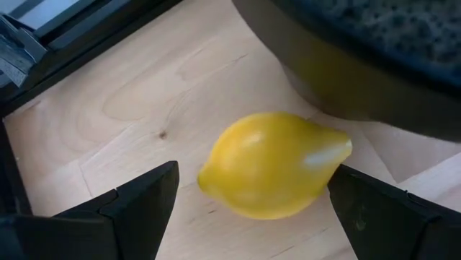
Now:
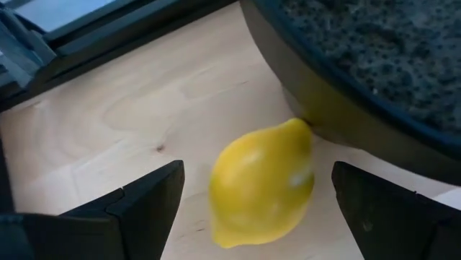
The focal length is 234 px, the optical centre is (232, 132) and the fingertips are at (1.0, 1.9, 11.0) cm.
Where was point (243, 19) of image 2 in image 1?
out of view
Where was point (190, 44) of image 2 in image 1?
[183, 23]
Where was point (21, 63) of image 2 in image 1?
[14, 62]
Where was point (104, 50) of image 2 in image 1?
[96, 40]
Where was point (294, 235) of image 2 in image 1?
[306, 214]
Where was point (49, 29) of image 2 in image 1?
[37, 27]
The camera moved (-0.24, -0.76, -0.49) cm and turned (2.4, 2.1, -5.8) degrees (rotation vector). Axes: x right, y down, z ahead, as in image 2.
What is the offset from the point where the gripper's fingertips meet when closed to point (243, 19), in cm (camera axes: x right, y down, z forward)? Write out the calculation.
Same point in image 1: out of view, so can't triangulate
Estimated depth: about 15.4 cm
Right of the camera = (x - centre x) * depth / focal length = (243 - 232) * 15.4 / 234 = 0.7 cm
Down from the camera = (y - centre y) * depth / focal length = (19 - 132) * 15.4 / 234 = -7.4 cm
Offset = (right, down, depth) - fingertips = (0.7, -7.4, 15.4) - (1.0, 1.9, 11.0) = (-0.3, -9.3, 4.4) cm
Is that point where the fingertips would close? no
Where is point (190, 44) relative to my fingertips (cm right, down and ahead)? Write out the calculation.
Same point in image 1: (183, 23)
Lens distortion: small
With the camera's turn undone = (183, 23) rotated by (-2.4, -2.1, 5.8) degrees = (186, 29)
Parallax in y = 29 - 44 = -15 px
Pixels from centre = 29 - 132 = -103 px
Depth = (focal length * move down - pixels from centre * move ahead) / parallax = (234 * (-0.76) - (-103) * (-0.49)) / (-15) = (-177.84 - 50.47) / (-15) = -228.31 / (-15) = 15.2 cm
Right of the camera = (x - centre x) * depth / focal length = (190 - 232) * 15.2 / 234 = -2.7 cm
Down from the camera = (y - centre y) * depth / focal length = (44 - 132) * 15.2 / 234 = -5.7 cm
Offset = (right, down, depth) - fingertips = (-2.7, -5.7, 15.2) - (1.0, 1.9, 11.0) = (-3.7, -7.6, 4.2) cm
Is that point where the fingertips would close? no
